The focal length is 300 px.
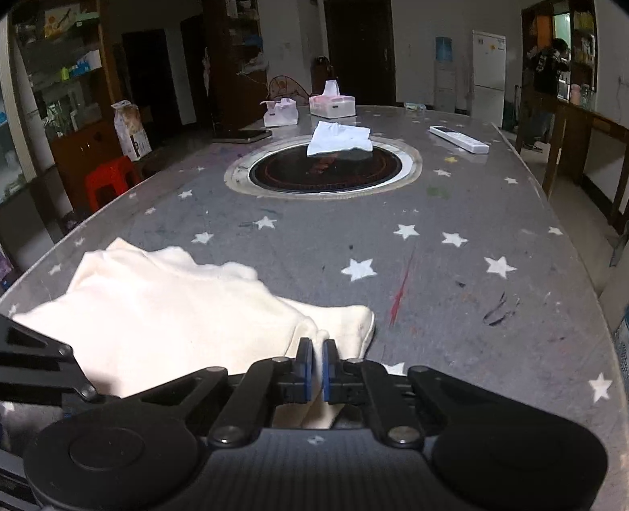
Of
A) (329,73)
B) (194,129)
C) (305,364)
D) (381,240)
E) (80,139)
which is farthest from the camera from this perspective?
(194,129)

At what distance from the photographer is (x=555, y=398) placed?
12.2cm

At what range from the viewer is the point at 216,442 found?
0.159 feet

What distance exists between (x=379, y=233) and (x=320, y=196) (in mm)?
105

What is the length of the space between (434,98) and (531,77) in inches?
63.35

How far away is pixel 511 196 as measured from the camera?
0.329 meters

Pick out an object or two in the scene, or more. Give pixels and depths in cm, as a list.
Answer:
- round black hob [324, 169]: 43.4 cm
- white cloth [340, 137]: 54.9 cm
- remote [458, 139]: 49.6 cm
- phone [243, 135]: 64.4 cm
- garment [155, 314]: 18.5 cm

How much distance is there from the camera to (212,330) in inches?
6.73

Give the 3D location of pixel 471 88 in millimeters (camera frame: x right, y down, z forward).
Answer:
(2169, -2367, 3282)

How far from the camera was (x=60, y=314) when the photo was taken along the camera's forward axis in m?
0.186

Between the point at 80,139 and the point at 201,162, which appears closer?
the point at 201,162

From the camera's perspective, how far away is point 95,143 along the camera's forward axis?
163.8cm

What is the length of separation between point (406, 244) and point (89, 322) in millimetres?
277

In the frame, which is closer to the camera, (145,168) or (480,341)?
(480,341)

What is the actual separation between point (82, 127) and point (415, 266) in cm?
239.3

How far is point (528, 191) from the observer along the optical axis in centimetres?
34.4

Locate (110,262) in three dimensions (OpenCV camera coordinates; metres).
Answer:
(-0.187, 0.003, 0.228)

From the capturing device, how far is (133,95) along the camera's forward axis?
334.8 cm
